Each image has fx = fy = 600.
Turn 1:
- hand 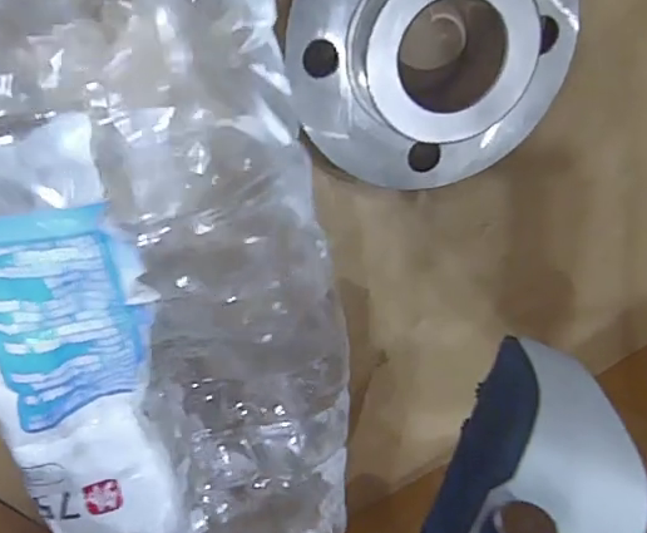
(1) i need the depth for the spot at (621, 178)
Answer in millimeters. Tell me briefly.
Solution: Around 153 mm.
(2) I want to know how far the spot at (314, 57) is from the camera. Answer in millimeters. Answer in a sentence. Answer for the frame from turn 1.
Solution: The camera is 125 mm from the spot at (314, 57).
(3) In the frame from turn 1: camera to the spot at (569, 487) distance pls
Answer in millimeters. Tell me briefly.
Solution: Close to 87 mm.
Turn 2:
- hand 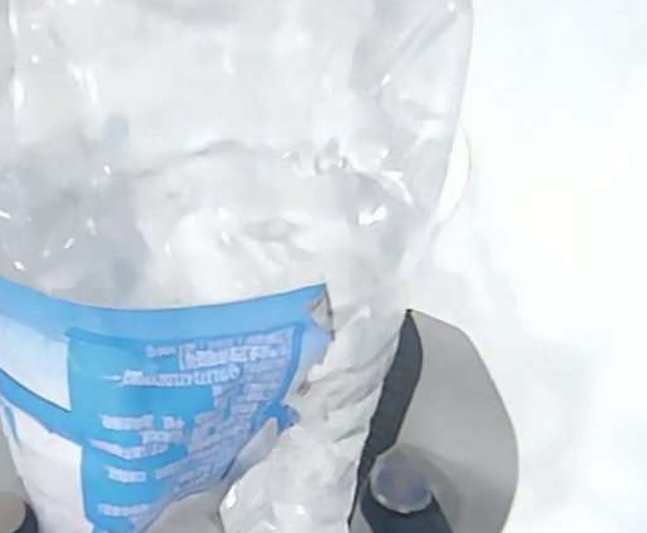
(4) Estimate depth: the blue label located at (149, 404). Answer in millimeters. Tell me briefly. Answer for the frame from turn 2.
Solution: Looks like 65 mm.
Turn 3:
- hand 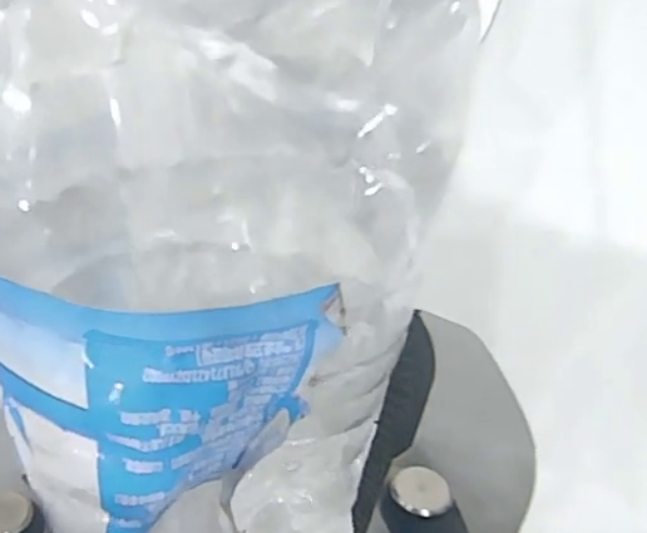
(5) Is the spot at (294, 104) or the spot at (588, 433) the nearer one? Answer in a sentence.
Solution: The spot at (294, 104) is in front.
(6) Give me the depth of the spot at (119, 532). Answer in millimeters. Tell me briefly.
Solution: Approximately 74 mm.
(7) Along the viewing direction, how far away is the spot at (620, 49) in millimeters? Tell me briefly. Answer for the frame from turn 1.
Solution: Around 140 mm.
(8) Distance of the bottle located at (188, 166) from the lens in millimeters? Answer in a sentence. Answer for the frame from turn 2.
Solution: That's 65 mm.
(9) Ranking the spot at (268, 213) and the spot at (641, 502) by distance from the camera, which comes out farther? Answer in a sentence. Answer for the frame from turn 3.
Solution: I think the spot at (641, 502).
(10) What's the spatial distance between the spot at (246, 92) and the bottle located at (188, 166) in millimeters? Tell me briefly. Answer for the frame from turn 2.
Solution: Approximately 10 mm.
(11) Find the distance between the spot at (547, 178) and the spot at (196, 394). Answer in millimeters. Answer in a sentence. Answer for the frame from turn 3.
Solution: They're about 86 mm apart.
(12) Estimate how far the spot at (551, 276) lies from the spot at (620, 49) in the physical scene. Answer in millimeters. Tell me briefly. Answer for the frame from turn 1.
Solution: Estimated: 55 mm.
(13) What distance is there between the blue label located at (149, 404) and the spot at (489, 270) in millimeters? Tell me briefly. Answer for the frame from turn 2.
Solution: Roughly 172 mm.
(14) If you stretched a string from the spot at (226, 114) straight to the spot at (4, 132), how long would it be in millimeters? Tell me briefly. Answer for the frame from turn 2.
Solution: roughly 23 mm
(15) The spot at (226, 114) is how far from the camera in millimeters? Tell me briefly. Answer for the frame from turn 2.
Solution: Estimated at 66 mm.
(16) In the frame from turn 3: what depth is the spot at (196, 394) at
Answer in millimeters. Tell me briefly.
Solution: 68 mm.
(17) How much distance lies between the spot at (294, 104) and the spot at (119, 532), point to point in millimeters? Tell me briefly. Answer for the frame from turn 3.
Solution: approx 57 mm
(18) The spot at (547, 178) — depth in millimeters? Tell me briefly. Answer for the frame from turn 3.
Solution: 125 mm or so.
